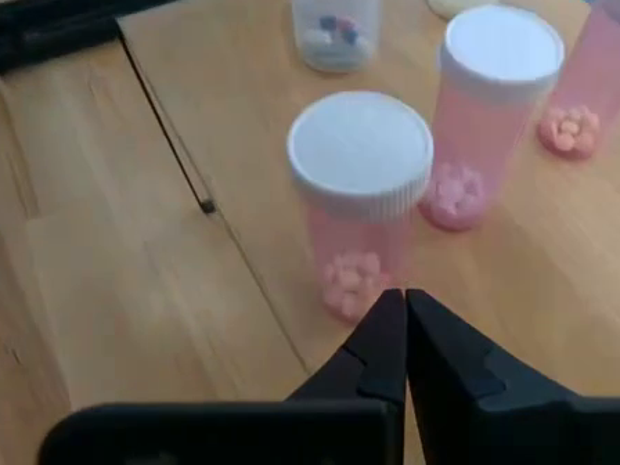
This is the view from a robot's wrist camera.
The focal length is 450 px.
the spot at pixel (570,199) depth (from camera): 14 centimeters
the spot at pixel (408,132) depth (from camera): 8 centimeters
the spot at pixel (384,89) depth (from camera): 18 centimeters
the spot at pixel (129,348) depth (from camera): 29 centimeters
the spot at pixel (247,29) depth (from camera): 20 centimeters
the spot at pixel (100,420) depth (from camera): 4 centimeters
